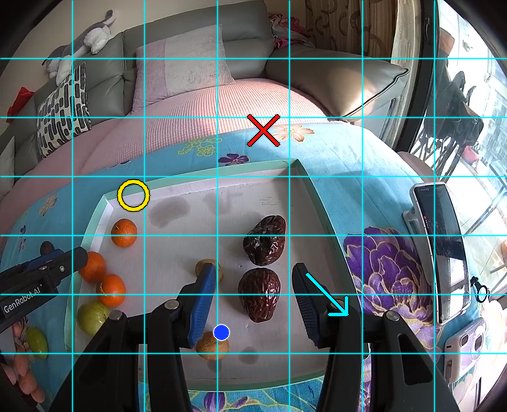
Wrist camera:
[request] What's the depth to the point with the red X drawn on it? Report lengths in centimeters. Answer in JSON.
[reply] {"value_cm": 34.8}
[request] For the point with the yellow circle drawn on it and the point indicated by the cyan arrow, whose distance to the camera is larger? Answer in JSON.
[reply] {"value": "point with the yellow circle drawn on it"}
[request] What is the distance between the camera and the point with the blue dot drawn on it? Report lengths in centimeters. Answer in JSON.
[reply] {"value_cm": 14.7}
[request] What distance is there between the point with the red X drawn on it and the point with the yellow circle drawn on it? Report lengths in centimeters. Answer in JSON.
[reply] {"value_cm": 25.9}
